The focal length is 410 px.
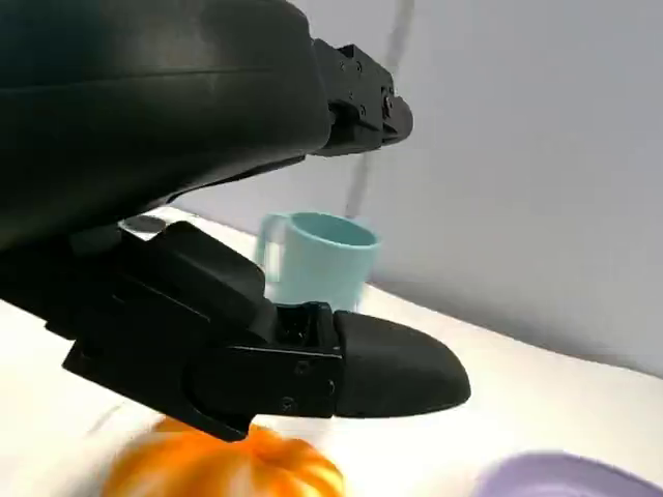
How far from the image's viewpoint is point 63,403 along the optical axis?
0.227 m

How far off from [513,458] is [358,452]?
0.283 feet

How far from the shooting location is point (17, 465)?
0.190 meters

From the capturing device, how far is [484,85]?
0.394 m

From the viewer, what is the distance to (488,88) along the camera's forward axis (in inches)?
15.49

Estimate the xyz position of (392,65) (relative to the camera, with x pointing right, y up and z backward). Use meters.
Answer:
(0.056, 0.188, -0.413)

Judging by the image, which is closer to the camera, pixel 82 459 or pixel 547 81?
pixel 82 459

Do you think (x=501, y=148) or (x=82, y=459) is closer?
(x=82, y=459)

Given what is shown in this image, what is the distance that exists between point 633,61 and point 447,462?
14.78 inches

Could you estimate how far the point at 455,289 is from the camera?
1.517 feet

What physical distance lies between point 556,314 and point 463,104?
244mm

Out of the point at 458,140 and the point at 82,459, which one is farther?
the point at 458,140

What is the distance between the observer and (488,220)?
42.9cm

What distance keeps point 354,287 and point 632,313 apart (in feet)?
1.014

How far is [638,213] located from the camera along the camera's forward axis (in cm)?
38.7

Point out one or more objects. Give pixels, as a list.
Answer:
- orange bread (224, 466)

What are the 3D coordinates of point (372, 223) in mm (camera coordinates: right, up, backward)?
(41, 31, -471)

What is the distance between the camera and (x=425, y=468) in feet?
0.786
